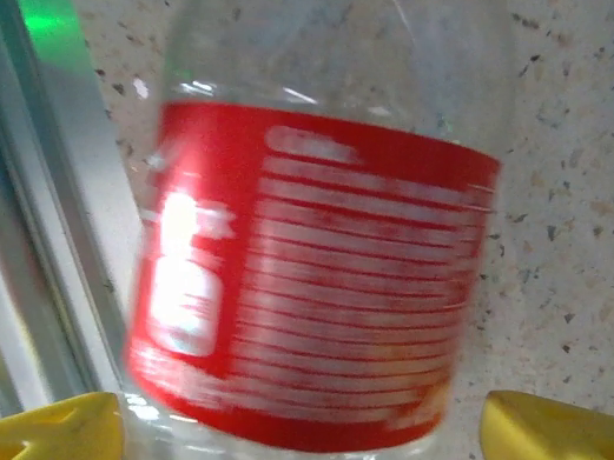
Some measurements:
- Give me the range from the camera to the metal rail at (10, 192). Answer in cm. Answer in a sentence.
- The image puts the metal rail at (10, 192) at a depth of 13.1 centimeters.
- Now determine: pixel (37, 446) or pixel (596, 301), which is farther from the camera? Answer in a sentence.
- Comparing pixel (37, 446) with pixel (596, 301), the object at greater depth is pixel (596, 301).
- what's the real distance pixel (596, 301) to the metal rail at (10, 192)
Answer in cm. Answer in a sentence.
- The distance separating pixel (596, 301) and the metal rail at (10, 192) is roughly 16.4 centimeters.
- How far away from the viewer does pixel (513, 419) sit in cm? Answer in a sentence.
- From where the picture was taken, pixel (513, 419) is about 7.9 centimeters away.
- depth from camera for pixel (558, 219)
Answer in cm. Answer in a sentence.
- The range from the camera to pixel (558, 219) is 11.6 centimeters.
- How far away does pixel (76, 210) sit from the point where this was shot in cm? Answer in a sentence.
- Pixel (76, 210) has a depth from the camera of 13.2 centimeters.
